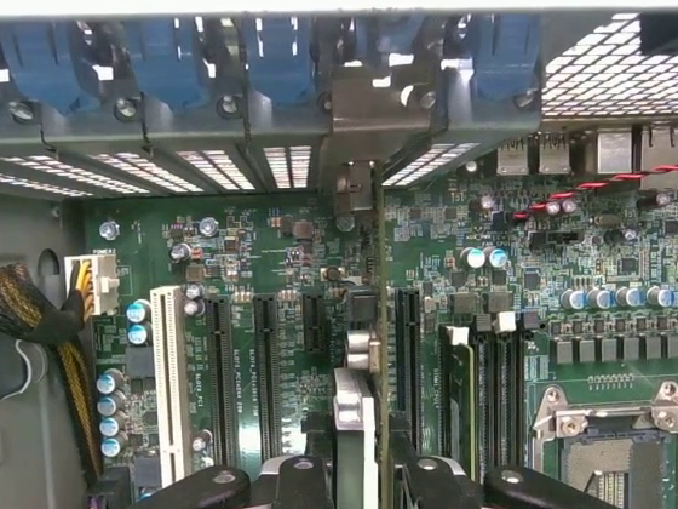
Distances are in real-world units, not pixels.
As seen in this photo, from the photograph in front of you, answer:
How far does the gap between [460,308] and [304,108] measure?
0.138 metres

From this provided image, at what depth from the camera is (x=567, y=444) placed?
0.216 m

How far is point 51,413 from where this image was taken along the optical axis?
0.180m

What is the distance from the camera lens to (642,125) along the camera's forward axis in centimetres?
18.6

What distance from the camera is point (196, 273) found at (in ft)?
0.675

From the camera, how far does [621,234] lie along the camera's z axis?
213 millimetres

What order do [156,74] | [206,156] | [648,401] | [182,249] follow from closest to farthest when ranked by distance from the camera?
[156,74]
[206,156]
[182,249]
[648,401]

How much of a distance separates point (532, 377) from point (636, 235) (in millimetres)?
81

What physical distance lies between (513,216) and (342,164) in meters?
0.097

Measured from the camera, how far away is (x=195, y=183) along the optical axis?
0.170 metres

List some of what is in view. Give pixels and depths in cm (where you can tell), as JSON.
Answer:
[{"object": "green motherboard", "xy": [526, 253], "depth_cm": 21.7}, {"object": "gpu", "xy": [355, 440]}]

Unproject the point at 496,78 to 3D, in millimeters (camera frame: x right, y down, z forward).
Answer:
(30, -33, 91)

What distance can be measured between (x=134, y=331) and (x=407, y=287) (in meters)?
0.119

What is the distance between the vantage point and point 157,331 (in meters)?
0.194

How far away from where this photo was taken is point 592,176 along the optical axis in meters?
0.194

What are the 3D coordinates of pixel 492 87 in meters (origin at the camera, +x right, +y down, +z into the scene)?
(0.030, -0.032, 0.094)

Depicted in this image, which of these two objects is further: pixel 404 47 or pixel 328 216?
pixel 328 216

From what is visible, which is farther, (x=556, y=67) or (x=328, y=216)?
(x=328, y=216)
